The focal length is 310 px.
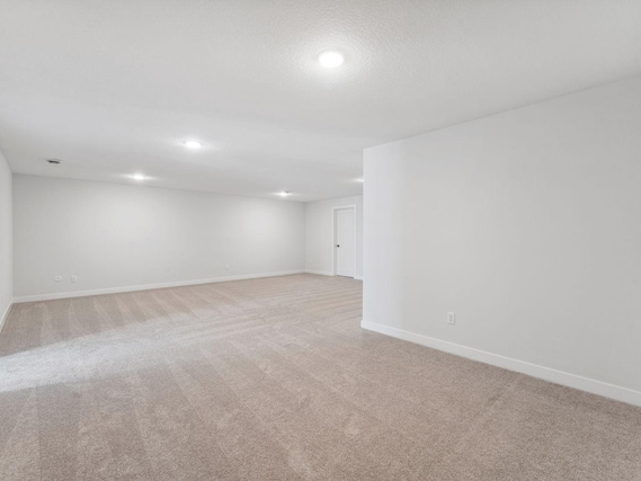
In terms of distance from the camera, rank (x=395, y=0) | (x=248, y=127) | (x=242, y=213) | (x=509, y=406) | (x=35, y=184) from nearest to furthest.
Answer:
1. (x=395, y=0)
2. (x=509, y=406)
3. (x=248, y=127)
4. (x=35, y=184)
5. (x=242, y=213)

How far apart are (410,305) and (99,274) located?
635 cm

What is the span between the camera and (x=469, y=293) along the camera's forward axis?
3072 millimetres

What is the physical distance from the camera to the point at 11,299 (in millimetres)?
5542

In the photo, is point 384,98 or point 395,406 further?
point 384,98

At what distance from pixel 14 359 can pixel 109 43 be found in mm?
3150

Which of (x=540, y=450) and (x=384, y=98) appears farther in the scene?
(x=384, y=98)

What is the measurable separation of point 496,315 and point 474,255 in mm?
597

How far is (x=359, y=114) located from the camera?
293 cm

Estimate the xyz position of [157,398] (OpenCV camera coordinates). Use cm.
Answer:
(-122, 118, 235)

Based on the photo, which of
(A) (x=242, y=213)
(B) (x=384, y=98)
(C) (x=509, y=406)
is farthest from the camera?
(A) (x=242, y=213)

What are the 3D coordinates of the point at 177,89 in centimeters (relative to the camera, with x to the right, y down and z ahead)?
(-112, -119, 247)

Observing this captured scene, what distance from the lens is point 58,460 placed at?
1698mm

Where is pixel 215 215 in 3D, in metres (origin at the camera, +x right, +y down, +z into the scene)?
(-2.74, -0.65, 8.21)

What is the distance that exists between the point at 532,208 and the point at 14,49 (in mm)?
3879

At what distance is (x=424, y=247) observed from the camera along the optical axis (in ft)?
11.3

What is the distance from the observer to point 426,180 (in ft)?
11.3

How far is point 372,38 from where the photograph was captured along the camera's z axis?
5.84 feet

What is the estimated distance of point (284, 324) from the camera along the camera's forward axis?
13.9 feet

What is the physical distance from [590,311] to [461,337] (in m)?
1.10

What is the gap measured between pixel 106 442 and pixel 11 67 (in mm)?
2519

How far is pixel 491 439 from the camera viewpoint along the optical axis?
1.82m
